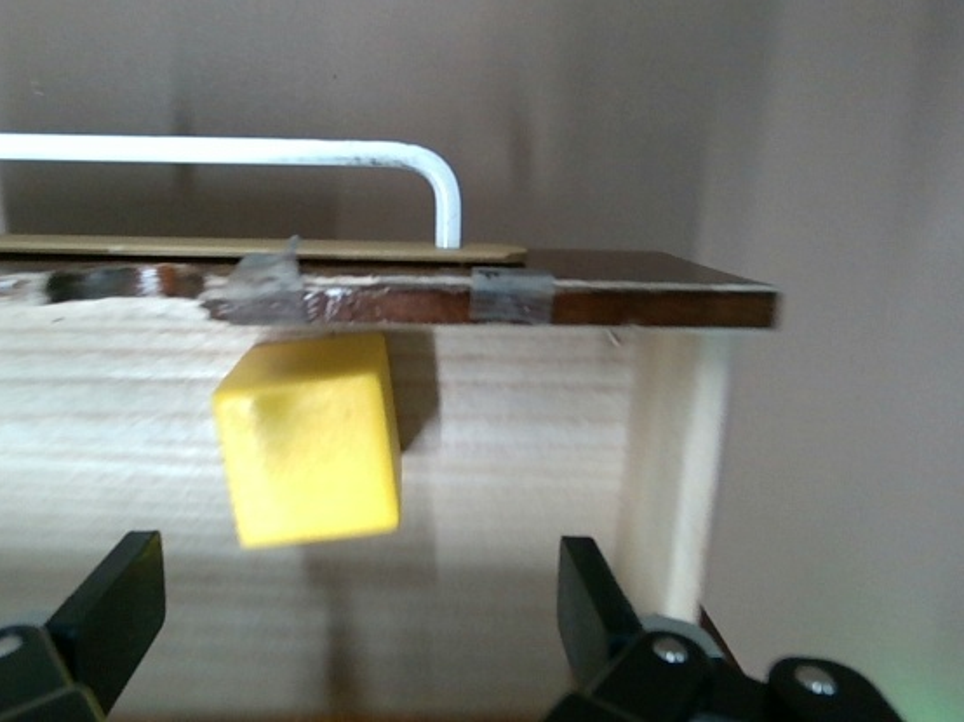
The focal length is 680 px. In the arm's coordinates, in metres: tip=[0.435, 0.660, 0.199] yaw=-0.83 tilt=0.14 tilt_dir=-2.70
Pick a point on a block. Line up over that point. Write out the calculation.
Block: pixel (310, 439)
Where the gripper would land: (377, 483)
Gap right in the image: about -0.020 m
Gap up in the image: about 0.014 m
Image right, in the arm's axes = (cos(yaw), sin(yaw)) = (cos(-0.83), sin(-0.83)) = (0.675, -0.738)
Image up, in the arm's axes = (-sin(yaw), cos(yaw)) = (0.738, 0.675)
Move = gap right * image right + gap up * image up = -0.020 * (0.675, -0.738) + 0.014 * (0.738, 0.675) = (-0.003, 0.024) m
Goal = tip + move = (0.435, 0.660) + (-0.003, 0.024) = (0.432, 0.684) m
Distance to move = sqrt((-0.003)^2 + 0.024^2) = 0.024 m
Lined up before moving (within 0.02 m)? 0.024 >= 0.02, so no
